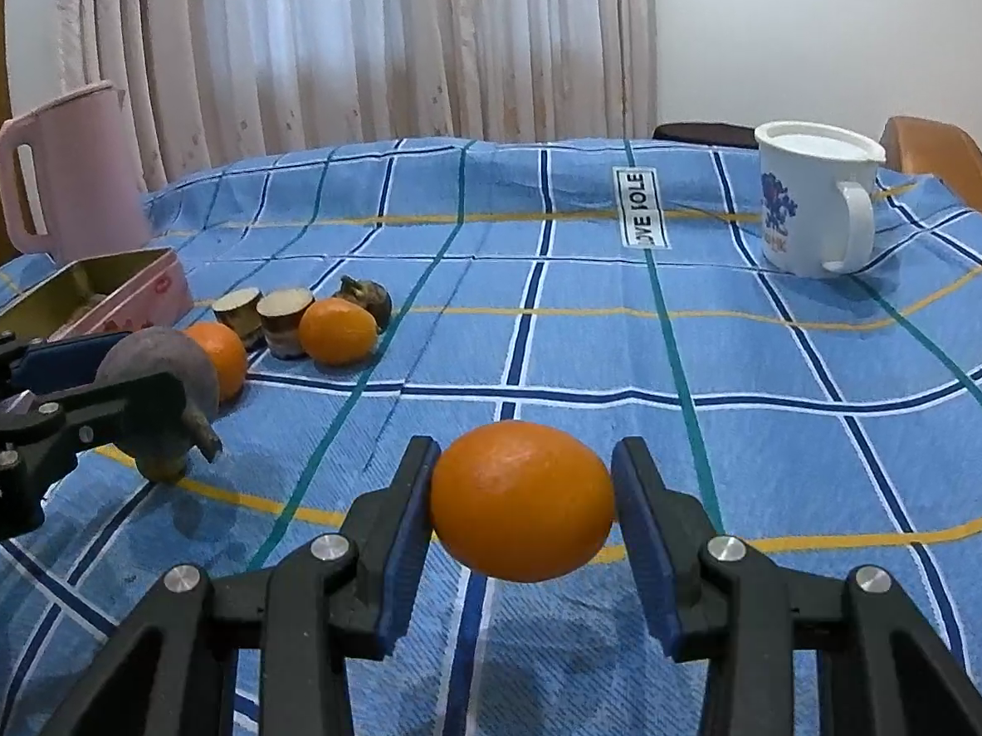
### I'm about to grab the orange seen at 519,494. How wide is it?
about 3.8 cm

